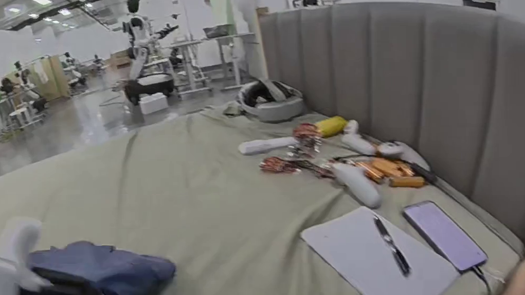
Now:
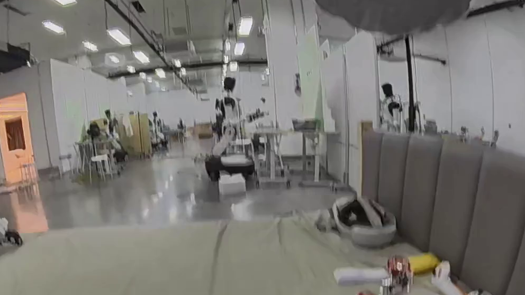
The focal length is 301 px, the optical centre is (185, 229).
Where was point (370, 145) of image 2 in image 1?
[267, 28]
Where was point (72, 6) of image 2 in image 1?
out of view
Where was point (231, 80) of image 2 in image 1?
[135, 1]
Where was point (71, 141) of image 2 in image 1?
out of view
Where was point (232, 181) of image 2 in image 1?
[152, 100]
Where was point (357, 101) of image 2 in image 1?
[267, 0]
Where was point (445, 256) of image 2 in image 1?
[352, 116]
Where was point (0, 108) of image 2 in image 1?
out of view
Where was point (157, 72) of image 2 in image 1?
[62, 12]
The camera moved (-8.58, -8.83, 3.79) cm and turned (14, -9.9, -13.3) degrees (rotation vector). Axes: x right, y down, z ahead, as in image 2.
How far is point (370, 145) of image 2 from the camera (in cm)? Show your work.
In image 1: (267, 28)
Lens distortion: too large to triangulate
Depth ≈ 99.8 cm
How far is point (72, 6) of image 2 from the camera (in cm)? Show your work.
In image 1: out of view, so can't triangulate
Depth ≈ 585.4 cm
